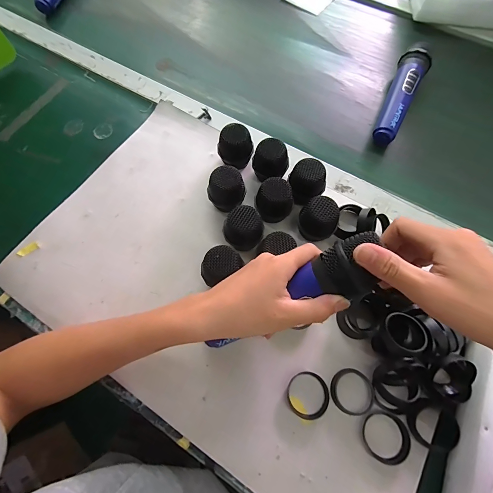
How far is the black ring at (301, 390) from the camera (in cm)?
31.3
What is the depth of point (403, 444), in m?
0.291
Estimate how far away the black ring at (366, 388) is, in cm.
31.5
